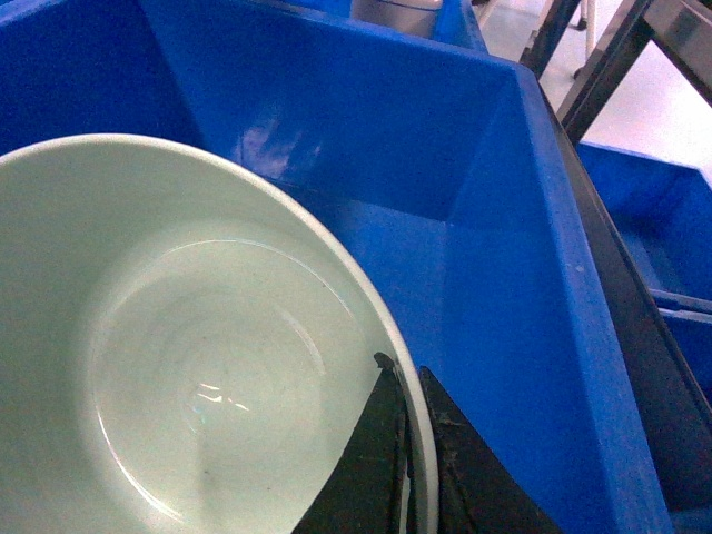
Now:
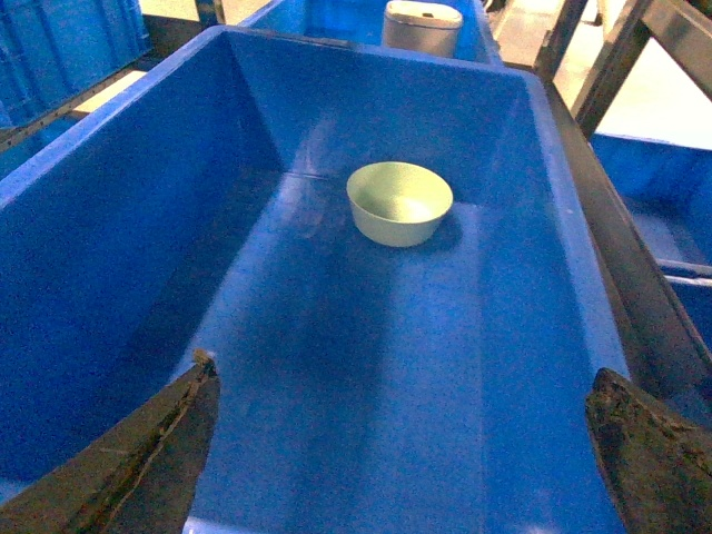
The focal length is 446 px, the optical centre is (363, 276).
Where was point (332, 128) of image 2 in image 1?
[274, 117]
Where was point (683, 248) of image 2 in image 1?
[660, 271]
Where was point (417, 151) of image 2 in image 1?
[378, 148]
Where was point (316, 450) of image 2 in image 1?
out of view
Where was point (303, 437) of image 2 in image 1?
out of view
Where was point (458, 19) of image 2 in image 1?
[439, 1]
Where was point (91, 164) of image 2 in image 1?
out of view
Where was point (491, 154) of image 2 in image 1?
[469, 161]
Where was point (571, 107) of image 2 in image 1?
[556, 114]
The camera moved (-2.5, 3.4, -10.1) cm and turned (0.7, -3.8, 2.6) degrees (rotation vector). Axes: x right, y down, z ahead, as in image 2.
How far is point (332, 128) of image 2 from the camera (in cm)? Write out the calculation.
In image 1: (274, 117)
Lens distortion: small
Corrected for the turn = (274, 117) rotated by (-0.7, 3.8, -2.6) degrees = (298, 128)
Parallax in x = 298 - 332 = -34 px
Pixels from centre = 298 - 363 = -65 px
Depth = (focal length * move right - pixels from centre * move ahead) / parallax = (446 * (-2.5) - (-65) * (-10.1)) / (-34) = (-1115 - 656.5) / (-34) = -1771.5 / (-34) = 52.1 cm
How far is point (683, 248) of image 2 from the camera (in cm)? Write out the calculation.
In image 1: (660, 271)
Lens distortion: small
Corrected for the turn = (660, 271) rotated by (-0.7, 3.8, -2.6) degrees = (704, 262)
Parallax in x = 704 - 683 = 21 px
Pixels from centre = 704 - 363 = 341 px
Depth = (focal length * move right - pixels from centre * move ahead) / parallax = (446 * (-2.5) - 341 * (-10.1)) / 21 = (-1115 - (-3444.1)) / 21 = 2329.1 / 21 = 110.9 cm
